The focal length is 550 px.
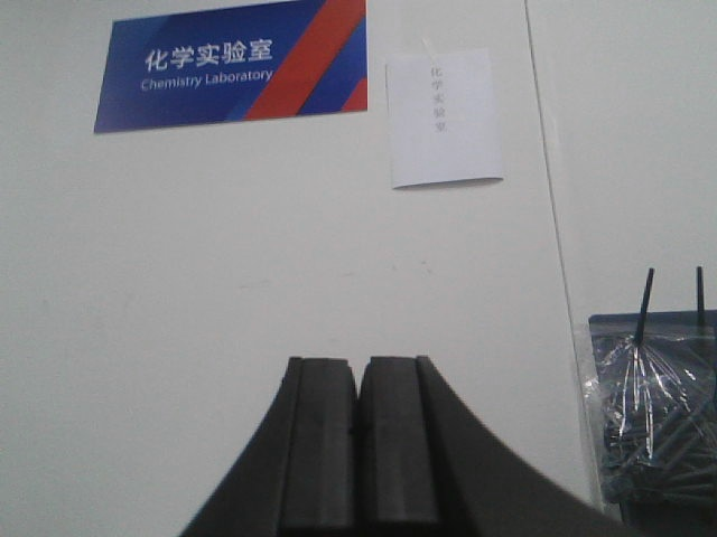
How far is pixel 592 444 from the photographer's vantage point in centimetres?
84.1

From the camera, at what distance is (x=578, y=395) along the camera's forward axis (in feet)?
2.882

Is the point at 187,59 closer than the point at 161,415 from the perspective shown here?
No

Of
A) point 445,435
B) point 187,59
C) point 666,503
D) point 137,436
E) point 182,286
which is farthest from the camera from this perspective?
point 187,59

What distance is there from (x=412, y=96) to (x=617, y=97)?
390 mm

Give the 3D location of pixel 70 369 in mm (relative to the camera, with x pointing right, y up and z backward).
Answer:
(-532, -223, -1038)

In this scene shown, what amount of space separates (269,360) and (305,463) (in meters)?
0.932

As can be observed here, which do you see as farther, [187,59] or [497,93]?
[187,59]

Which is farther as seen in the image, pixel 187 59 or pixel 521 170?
pixel 187 59

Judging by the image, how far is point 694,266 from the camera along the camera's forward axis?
0.930 metres

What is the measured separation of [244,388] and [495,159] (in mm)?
625

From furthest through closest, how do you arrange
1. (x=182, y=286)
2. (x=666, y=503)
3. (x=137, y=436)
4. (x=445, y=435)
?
(x=182, y=286) → (x=137, y=436) → (x=666, y=503) → (x=445, y=435)

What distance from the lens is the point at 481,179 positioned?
104.0 cm

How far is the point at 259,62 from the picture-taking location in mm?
1206

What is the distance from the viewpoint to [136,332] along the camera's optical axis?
1041 mm

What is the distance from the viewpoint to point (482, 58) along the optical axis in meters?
1.131

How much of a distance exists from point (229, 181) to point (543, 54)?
0.684m

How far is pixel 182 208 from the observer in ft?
3.655

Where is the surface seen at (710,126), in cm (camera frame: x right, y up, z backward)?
(64.8, 22.6, -102.0)

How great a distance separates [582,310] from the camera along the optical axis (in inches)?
36.76

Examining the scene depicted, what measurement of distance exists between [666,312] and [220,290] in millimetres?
779

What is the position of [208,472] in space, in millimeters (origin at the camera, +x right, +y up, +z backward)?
(-247, -374, -934)

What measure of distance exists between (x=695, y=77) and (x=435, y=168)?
522 millimetres
